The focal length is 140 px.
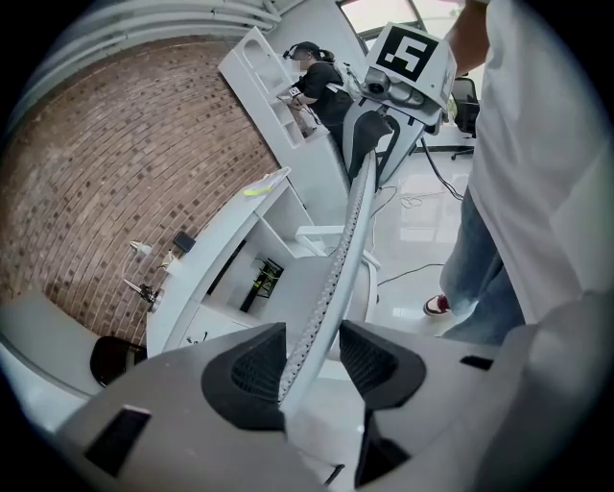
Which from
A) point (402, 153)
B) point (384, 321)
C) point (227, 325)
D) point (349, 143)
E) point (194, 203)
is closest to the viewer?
point (402, 153)

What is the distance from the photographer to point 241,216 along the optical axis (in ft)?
2.234

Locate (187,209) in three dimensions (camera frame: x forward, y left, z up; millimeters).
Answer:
(851, 894, 286)

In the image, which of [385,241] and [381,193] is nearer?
[385,241]

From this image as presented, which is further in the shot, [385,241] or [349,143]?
[385,241]

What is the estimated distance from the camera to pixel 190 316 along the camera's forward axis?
0.466 m

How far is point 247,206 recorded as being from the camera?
738mm

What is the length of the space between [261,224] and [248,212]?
135 mm

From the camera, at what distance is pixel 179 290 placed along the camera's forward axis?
51.8cm

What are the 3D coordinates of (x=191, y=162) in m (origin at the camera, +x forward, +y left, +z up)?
(0.817, 0.898, 0.645)

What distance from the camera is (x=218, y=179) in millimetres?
1017

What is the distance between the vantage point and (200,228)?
94.6 cm

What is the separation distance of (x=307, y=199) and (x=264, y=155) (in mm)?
728

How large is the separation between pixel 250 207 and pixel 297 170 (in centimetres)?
102.3

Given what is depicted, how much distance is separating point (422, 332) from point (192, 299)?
3.759ft

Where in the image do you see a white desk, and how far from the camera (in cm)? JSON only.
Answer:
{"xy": [216, 256], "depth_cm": 54.2}

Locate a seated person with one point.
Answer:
(318,77)

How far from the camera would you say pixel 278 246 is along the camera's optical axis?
952 mm

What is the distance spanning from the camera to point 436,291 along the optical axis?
27.77 inches
